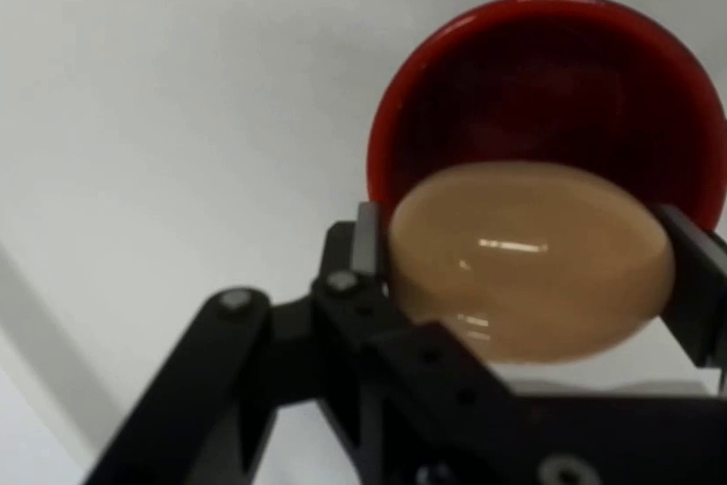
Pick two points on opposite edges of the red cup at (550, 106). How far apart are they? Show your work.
Real size ≈ 8.7 cm
Edges: (382, 98), (724, 115)
Apparent size = √((724 - 382)² + (115 - 98)²) = 342 px
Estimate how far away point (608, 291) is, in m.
0.136
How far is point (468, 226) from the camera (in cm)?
14.2
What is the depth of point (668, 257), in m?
0.143
